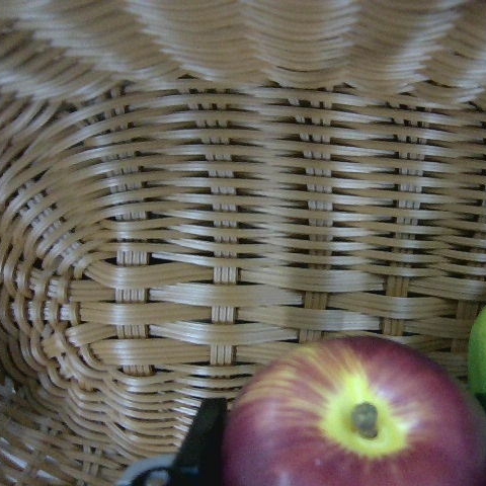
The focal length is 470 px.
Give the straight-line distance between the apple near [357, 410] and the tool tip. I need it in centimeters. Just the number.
4
